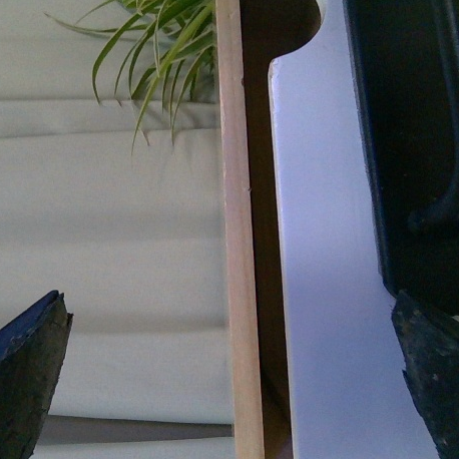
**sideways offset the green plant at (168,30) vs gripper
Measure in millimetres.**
31 millimetres left, roughly.

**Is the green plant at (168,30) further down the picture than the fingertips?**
No.

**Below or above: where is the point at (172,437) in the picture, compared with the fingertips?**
The point at (172,437) appears below the fingertips in the picture.

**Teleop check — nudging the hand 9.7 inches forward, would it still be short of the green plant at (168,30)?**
Yes

